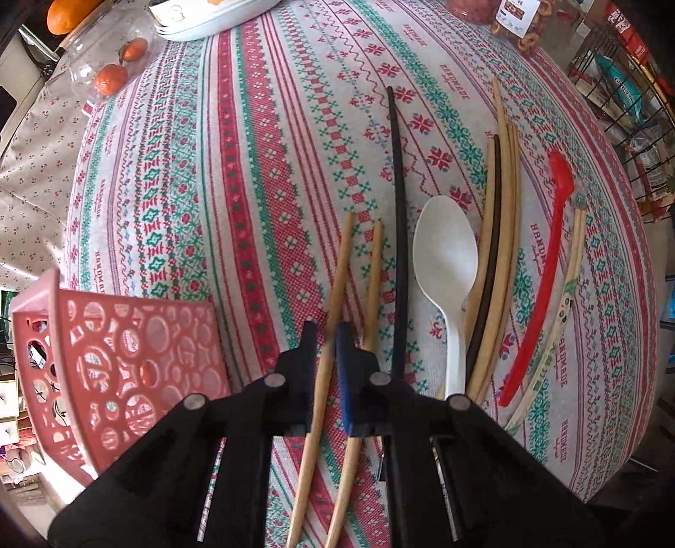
The pink basket located at (127,358) sits 6 cm from the camera.
The distance of the black chopstick located at (399,211) from the white spoon located at (445,257) is about 3 cm.
The distance from the camera to the red spoon located at (544,295) comes out to 11 cm.
The camera sees the white spoon located at (445,257) at a depth of 12 cm.
Ranking the point at (353,255) and the point at (246,443) by depth, the farther comes out as the point at (353,255).
Looking through the camera, the point at (192,268) is about 14 cm away.
The black chopstick located at (399,211) lies at roughly 13 cm from the camera.
The real-world distance between the red spoon located at (544,295) and the pink basket located at (127,358) is approximately 20 cm.
